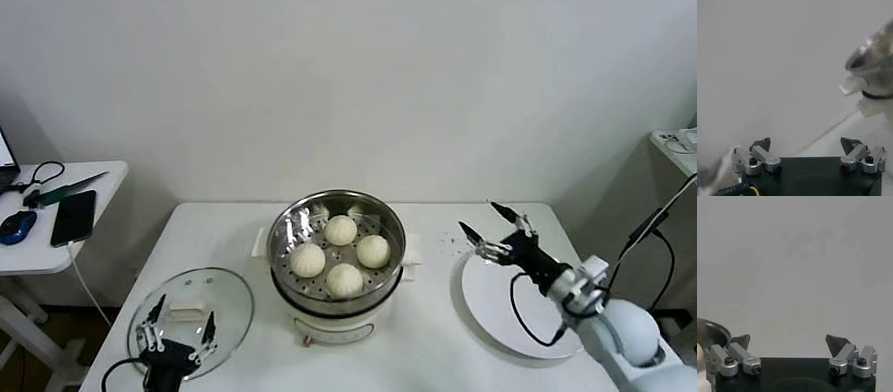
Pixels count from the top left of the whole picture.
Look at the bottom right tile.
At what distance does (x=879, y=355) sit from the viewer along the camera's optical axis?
18.77 inches

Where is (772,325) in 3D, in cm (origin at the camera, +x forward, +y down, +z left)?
(61.4, 9.7, 7.1)

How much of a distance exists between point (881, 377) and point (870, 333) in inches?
3.96

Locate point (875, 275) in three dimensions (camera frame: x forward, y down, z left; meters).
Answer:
(0.472, -0.042, -0.183)

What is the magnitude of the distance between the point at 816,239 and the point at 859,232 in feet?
0.359

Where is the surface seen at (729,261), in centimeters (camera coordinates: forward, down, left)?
(68.9, -11.7, 23.4)

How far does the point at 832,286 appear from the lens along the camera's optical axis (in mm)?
523

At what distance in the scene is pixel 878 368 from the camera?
1.571 ft

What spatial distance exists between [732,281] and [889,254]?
48.9cm

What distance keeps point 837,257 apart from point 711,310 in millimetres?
505

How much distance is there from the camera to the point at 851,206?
49.9 cm

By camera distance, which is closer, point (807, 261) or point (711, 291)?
point (807, 261)

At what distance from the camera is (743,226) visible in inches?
25.92

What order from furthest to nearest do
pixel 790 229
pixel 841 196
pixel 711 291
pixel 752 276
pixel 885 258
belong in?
pixel 711 291
pixel 752 276
pixel 790 229
pixel 841 196
pixel 885 258

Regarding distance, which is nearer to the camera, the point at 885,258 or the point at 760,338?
the point at 885,258

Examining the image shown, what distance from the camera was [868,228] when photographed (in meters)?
0.479

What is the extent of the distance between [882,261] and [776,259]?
29.1 cm

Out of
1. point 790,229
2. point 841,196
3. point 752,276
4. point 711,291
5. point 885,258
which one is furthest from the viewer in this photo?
point 711,291

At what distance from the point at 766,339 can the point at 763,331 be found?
2.7 centimetres

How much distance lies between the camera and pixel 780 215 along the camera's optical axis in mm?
593

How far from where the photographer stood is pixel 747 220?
65.0cm

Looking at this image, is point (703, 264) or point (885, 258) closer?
point (885, 258)

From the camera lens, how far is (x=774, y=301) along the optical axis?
60.8 centimetres
